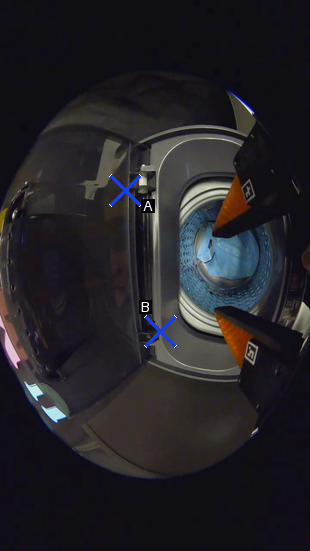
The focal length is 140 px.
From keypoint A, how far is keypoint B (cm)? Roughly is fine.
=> 22
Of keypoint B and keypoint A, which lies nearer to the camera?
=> keypoint A
